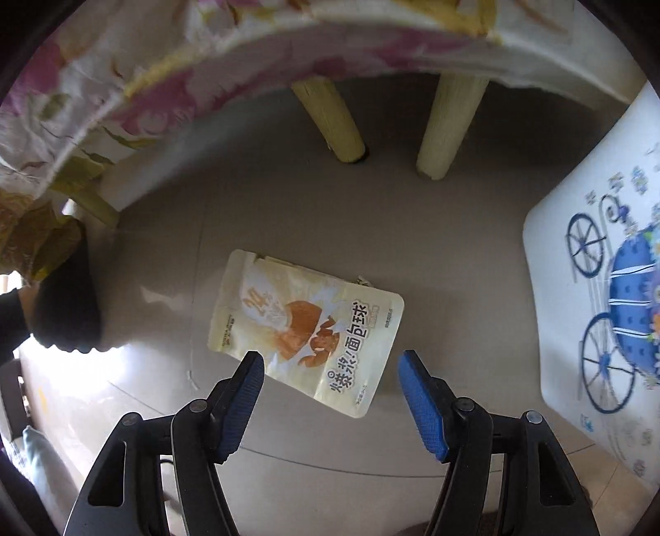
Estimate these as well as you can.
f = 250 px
1. Give me the depth of the point at (185, 322).
8.5 inches
2. Length of the straight line joining the point at (429, 205) and the point at (476, 303)?
3.2 inches
3. Give me the range from the camera to the point at (529, 241).
5.9 inches
